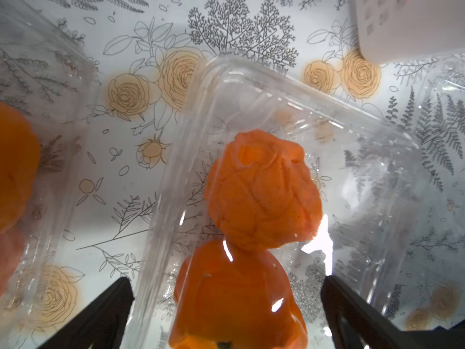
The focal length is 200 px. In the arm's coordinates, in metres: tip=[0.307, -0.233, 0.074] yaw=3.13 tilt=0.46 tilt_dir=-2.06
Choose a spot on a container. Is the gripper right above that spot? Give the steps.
Container: pixel (362, 155)
Going straight down, the gripper lands at: (208, 238)
Gap right in the image ≈ 0.136 m
Gap up in the image ≈ 0.059 m
Image right, in the arm's axes = (cos(yaw), sin(yaw)) = (cos(3.13), sin(3.13)) = (-1.000, 0.012)
Image up, in the arm's axes = (-sin(yaw), cos(yaw)) = (-0.012, -1.000)
Move = gap right * image right + gap up * image up = 0.136 * (-1.000, 0.012) + 0.059 * (-0.012, -1.000) = (-0.137, -0.057) m
Goal = tip + move = (0.307, -0.233) + (-0.137, -0.057) = (0.170, -0.290) m
Length of the move = sqrt((-0.137)^2 + (-0.057)^2) = 0.148 m
Lined up (within 0.02 m)? 0.148 >= 0.02, so no
